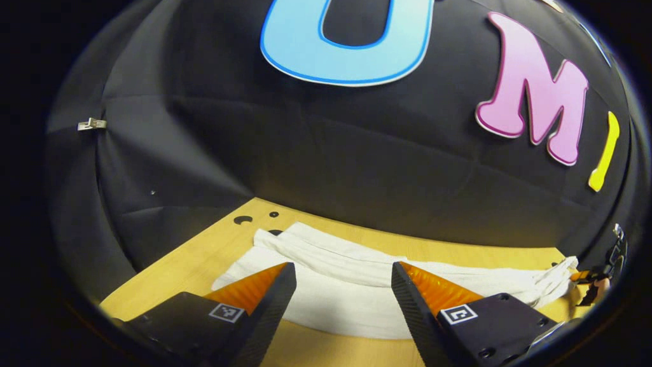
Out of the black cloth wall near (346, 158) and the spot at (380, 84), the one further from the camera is the black cloth wall near (346, 158).
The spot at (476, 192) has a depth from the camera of 322 millimeters.
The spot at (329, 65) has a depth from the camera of 267 millimeters.
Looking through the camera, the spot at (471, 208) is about 349 millimeters away.
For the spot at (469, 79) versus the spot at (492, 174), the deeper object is the spot at (492, 174).
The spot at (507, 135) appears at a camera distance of 231 millimeters.
